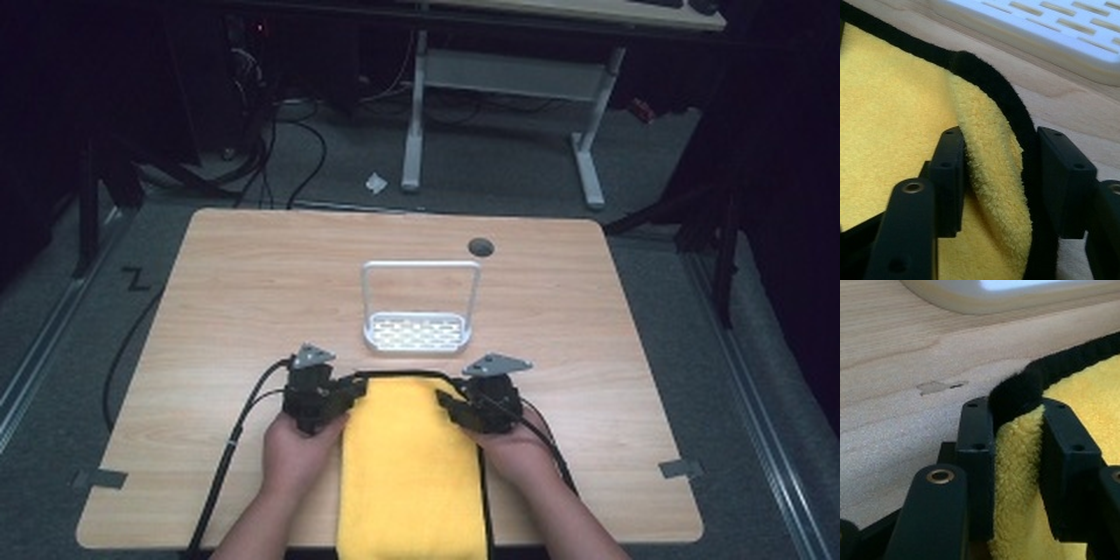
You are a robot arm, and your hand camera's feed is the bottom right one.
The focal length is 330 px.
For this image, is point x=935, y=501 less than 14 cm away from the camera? Yes
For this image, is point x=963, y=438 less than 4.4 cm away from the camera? No
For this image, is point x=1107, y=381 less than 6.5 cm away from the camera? No
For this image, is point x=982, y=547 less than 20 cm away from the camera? Yes
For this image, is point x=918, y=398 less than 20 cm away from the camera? Yes
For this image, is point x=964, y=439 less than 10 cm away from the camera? Yes
